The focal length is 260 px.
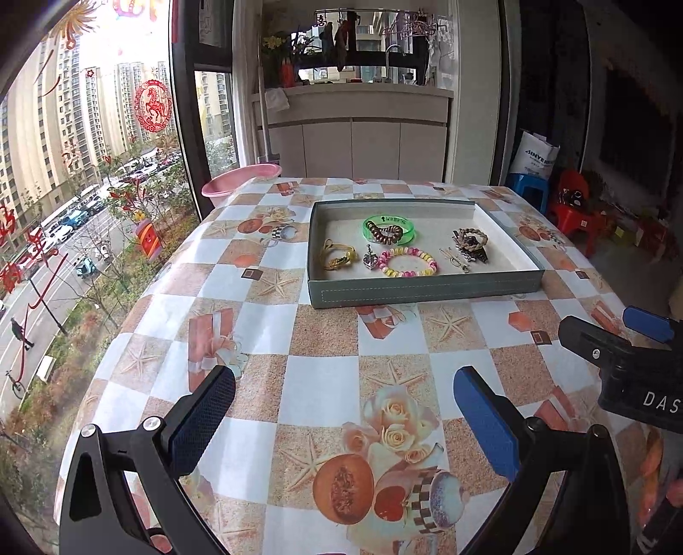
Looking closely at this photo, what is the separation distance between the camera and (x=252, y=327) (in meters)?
0.256

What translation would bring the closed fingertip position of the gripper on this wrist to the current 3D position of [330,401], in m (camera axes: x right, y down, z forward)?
(-0.011, 0.052, 0.067)

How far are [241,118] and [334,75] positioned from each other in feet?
2.676

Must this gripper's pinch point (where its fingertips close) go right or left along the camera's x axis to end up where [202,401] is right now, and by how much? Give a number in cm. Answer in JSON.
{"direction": "left", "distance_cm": 5.0}

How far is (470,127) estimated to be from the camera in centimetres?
115.2

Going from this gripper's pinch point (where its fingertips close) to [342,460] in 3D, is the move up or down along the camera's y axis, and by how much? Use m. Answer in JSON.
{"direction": "down", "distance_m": 0.085}

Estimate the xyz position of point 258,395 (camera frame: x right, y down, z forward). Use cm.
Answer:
(-7.1, 8.6, 19.9)

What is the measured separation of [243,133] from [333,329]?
157.2 centimetres

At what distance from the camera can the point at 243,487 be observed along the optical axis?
13.9 centimetres

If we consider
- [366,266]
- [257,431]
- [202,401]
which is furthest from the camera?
[366,266]

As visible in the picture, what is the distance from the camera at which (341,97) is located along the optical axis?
119.8 cm

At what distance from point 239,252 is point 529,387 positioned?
0.391 meters

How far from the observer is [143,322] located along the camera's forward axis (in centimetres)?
24.2

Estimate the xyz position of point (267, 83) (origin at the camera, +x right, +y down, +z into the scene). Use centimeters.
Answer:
(-46.8, -126.3, 117.4)

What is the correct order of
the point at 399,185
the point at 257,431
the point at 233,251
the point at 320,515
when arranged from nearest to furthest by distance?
the point at 320,515 < the point at 257,431 < the point at 233,251 < the point at 399,185

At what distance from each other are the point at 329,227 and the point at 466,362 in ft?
0.947

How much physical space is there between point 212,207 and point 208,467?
1.342 meters

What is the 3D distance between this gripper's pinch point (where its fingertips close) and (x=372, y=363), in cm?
10.0

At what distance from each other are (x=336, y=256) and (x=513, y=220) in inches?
14.81

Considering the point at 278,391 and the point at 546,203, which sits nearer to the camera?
the point at 278,391

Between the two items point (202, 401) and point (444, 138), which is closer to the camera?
point (202, 401)

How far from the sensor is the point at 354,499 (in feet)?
0.448

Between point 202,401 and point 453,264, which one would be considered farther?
point 453,264

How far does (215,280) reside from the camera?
12.03 inches

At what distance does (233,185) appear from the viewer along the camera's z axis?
121.1 centimetres

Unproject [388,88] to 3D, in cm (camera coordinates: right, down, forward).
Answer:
(24.5, -113.6, 113.4)

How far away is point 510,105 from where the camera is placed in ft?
3.249
